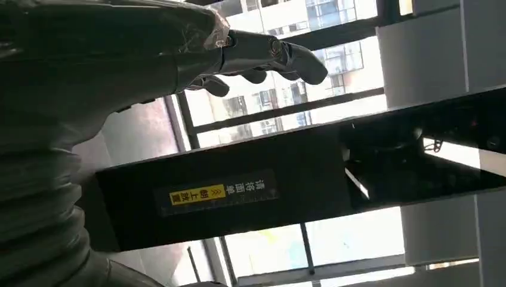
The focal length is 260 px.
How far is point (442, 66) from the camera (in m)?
1.804
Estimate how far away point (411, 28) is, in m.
1.816
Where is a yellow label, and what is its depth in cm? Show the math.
Position in the image: (204, 194)
Edges: (170, 199), (224, 190)
Size in the image = √((224 − 170)² + (199 − 190)²) = 55 px
True size ≈ 9.0 cm
Depth = focal length × true size ÷ size in the image = 260 × 9.0 ÷ 55 = 42.5 cm
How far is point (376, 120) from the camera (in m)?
0.357
